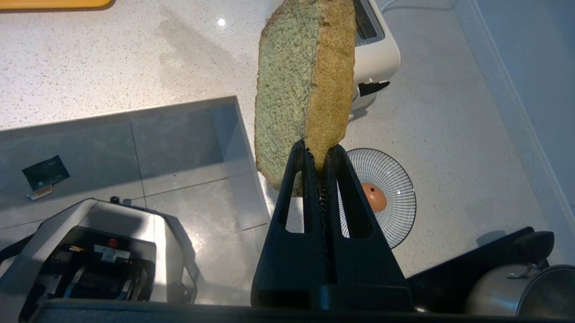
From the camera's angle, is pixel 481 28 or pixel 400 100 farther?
pixel 481 28

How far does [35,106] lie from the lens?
17.02 inches

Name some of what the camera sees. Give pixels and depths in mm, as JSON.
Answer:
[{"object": "bread", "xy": [301, 90], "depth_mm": 133}]

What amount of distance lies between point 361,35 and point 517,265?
1.593ft

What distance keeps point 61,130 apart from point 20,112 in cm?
5.3

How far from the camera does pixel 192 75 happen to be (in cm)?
50.7

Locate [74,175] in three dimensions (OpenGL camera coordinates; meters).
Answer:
(-0.879, -0.056, -1.188)

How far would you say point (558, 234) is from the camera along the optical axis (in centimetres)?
62.4

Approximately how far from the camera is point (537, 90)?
61.2cm

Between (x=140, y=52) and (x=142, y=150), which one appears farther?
(x=142, y=150)

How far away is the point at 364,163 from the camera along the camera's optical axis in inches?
20.93

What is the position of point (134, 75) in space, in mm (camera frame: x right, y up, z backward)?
(-256, 144, -481)

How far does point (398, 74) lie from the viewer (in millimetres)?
628

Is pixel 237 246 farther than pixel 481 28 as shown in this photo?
Yes

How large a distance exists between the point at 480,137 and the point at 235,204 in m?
0.981

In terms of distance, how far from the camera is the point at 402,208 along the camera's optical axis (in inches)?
20.80

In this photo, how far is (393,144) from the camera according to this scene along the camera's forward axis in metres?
0.579

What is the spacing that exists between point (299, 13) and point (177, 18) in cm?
48.3
